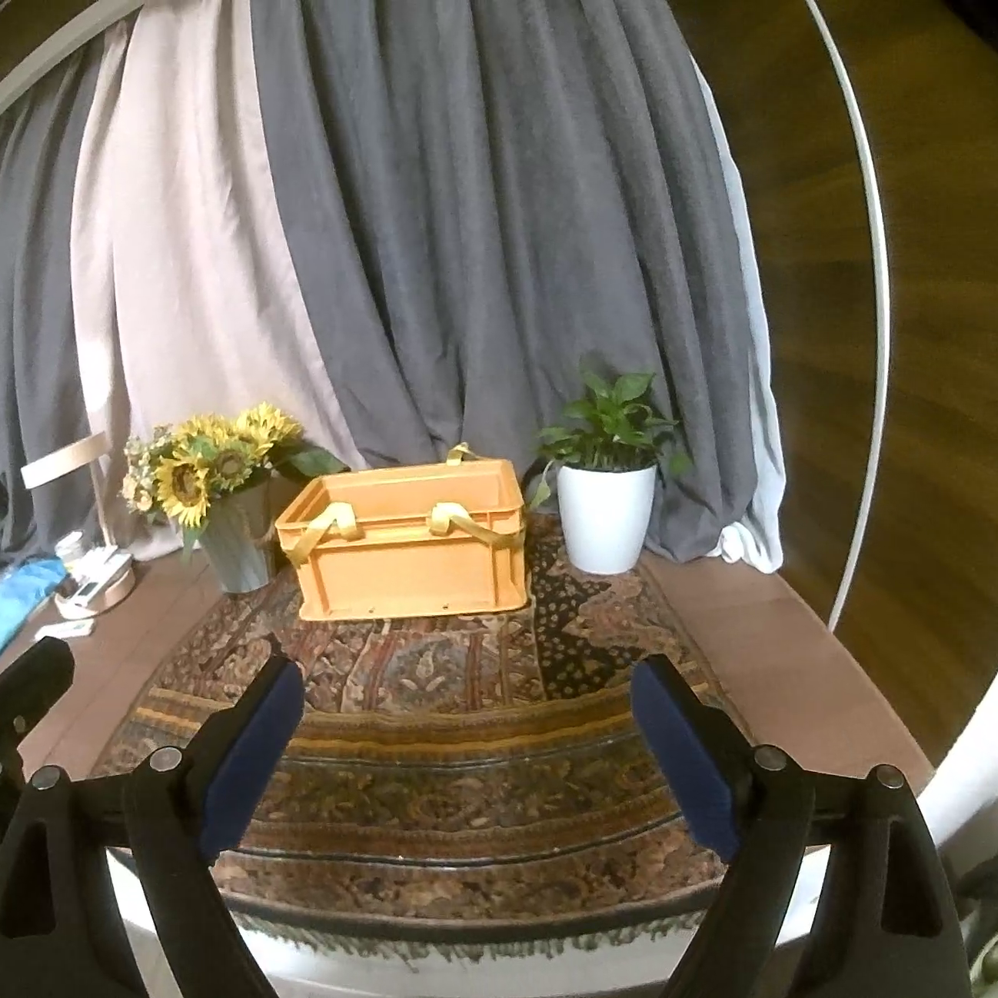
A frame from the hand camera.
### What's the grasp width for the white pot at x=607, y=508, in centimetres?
12 cm, roughly.

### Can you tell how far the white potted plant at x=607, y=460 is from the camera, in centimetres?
Roughly 62 cm.

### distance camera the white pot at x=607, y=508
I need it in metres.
It's about 0.60 m away.

